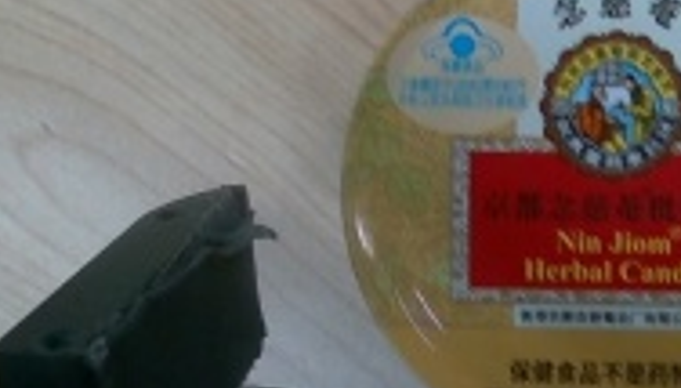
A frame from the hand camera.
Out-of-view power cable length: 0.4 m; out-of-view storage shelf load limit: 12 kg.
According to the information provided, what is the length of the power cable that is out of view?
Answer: The length of the power cable is stated to be 0.4 m.
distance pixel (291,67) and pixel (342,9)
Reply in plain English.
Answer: Roughly 1.2 cm.
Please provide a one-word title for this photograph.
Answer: Closeup
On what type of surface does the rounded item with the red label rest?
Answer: On a light wood-grain surface
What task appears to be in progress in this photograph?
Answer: Possibly approaching an item to grasp it
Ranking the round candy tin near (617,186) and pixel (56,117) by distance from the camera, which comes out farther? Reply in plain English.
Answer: Pixel (56,117), it's more distant.
